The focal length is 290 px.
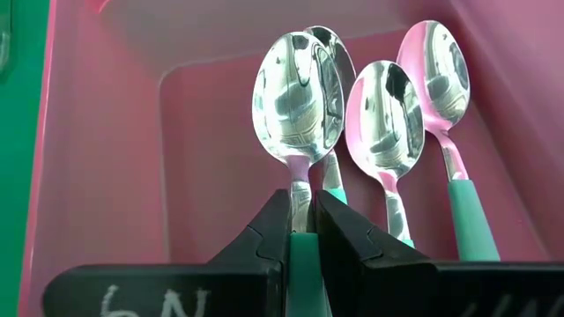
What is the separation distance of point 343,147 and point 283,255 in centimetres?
8.8

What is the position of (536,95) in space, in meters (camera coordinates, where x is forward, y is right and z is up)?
(0.124, 0.112, 0.027)

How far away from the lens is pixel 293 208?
0.323 feet

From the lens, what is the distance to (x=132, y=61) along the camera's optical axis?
142 mm

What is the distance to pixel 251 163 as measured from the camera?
14.6 cm

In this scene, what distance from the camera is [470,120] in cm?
15.2

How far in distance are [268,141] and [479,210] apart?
0.313 ft

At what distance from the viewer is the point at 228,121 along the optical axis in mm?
154

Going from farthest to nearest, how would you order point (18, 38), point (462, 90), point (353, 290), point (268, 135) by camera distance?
point (18, 38) > point (462, 90) > point (268, 135) > point (353, 290)

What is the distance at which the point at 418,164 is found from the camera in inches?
5.63

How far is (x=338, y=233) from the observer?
0.248 ft

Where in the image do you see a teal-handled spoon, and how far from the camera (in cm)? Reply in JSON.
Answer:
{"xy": [295, 97], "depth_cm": 10.8}

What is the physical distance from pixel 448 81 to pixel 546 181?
62 millimetres

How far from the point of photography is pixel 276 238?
69 mm

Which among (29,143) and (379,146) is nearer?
(379,146)

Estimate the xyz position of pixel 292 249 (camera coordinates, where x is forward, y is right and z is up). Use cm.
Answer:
(8.5, 0.3, -2.7)

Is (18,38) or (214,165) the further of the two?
(18,38)

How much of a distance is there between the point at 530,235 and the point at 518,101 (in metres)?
0.06
